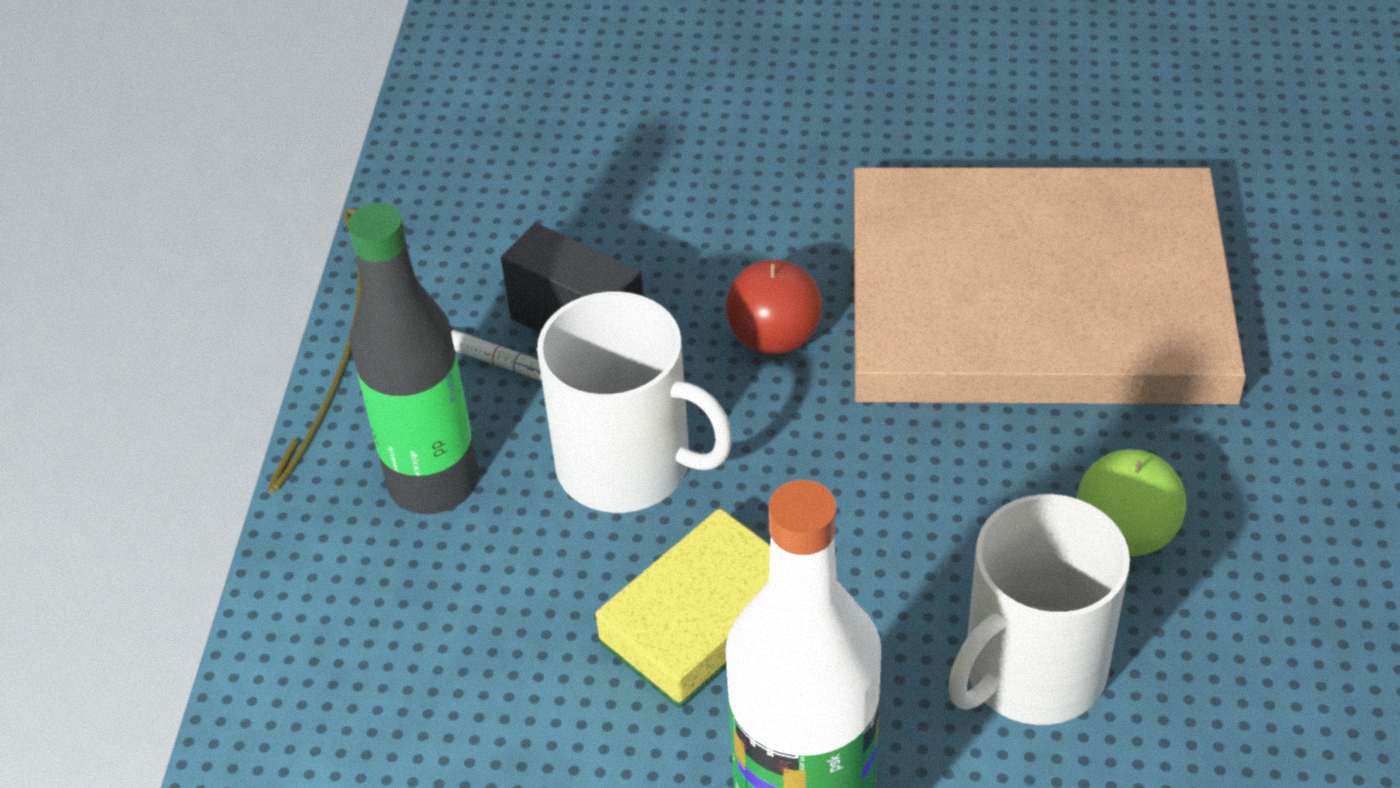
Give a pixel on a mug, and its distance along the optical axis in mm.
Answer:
[629,428], 1246 mm

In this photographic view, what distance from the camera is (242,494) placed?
7.746ft

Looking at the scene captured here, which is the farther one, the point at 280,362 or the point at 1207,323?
the point at 280,362

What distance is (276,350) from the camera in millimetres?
2505

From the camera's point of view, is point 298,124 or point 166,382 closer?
point 166,382

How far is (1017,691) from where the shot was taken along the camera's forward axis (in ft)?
3.848

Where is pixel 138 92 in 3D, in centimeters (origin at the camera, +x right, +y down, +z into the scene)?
(-77.1, -41.4, 283.1)

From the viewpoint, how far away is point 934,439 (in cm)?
133.5

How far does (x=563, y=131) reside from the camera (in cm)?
154.4

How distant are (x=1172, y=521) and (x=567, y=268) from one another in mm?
423

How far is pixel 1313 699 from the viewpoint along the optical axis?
119.6cm

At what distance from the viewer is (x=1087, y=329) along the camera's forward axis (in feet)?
4.435

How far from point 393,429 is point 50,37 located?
6.215ft

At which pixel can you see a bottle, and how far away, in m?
[408, 372], 1.211 m

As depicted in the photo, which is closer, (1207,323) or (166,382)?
(1207,323)

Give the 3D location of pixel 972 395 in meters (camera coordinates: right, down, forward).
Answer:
(0.178, 0.001, 1.347)

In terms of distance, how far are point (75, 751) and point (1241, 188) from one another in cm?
134.1

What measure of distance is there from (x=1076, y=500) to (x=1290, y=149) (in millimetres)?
466

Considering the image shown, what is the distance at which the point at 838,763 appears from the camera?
3.371ft
